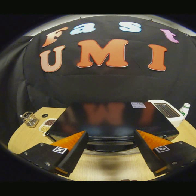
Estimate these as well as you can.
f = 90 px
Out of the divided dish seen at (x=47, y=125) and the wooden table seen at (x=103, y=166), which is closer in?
The wooden table, I think.
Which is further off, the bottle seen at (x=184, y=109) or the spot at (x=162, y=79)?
That would be the spot at (x=162, y=79).
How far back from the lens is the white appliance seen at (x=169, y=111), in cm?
The camera is 30.7 centimetres from the white appliance seen at (x=169, y=111).
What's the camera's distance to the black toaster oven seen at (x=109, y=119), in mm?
The black toaster oven seen at (x=109, y=119) sits about 230 millimetres away.
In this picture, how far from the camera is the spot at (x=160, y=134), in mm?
I'd estimate 150 millimetres.
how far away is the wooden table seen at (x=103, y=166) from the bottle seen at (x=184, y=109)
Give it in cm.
Best guess: 49.5 centimetres.
